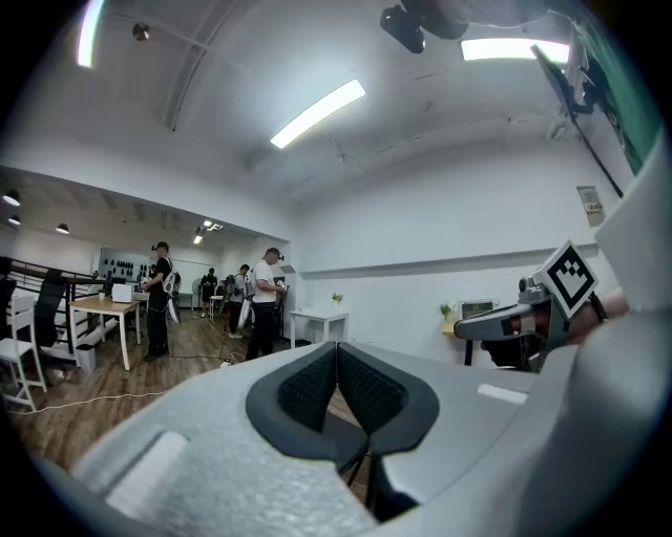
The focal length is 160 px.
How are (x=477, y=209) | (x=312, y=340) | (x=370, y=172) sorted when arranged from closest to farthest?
(x=477, y=209) → (x=370, y=172) → (x=312, y=340)

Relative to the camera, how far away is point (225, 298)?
3.075m

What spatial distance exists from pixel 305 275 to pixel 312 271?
1.191 ft

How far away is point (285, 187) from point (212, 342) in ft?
12.207

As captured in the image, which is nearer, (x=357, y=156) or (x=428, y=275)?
(x=428, y=275)

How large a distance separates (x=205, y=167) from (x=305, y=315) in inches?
117.56

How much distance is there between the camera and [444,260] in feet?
5.938

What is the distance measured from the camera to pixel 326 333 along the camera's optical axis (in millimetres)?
2141

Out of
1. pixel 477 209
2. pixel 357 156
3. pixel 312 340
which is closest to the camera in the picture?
pixel 477 209

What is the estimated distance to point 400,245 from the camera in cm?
214.5

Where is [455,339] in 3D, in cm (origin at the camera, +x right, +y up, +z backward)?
(153.0, -94.0, -162.4)

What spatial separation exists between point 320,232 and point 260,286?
1593 mm

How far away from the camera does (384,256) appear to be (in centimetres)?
226.9

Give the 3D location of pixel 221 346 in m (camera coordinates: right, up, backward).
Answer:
(-2.200, -1.573, -2.482)

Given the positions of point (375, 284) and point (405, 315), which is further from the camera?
point (375, 284)

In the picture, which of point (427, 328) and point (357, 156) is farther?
point (357, 156)

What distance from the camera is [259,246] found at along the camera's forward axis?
186.83 inches

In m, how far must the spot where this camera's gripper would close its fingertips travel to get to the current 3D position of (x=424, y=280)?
2.251

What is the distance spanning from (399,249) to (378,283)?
2.038 feet

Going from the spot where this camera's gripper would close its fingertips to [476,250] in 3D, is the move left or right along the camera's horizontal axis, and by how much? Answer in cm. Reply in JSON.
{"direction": "right", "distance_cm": 171.2}

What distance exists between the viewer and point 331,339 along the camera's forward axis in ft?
9.028

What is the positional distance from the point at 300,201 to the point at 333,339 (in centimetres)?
313.0

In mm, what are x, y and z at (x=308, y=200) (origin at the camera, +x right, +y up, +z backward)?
(-618, 1511, -3498)

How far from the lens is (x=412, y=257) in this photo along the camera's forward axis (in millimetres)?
2032

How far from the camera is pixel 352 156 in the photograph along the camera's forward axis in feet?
7.541

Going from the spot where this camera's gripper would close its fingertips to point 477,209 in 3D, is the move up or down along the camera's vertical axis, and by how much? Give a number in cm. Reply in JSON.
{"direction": "up", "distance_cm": 77.8}

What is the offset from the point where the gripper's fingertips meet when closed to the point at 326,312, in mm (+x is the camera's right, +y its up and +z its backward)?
(-159, -745, -2543)
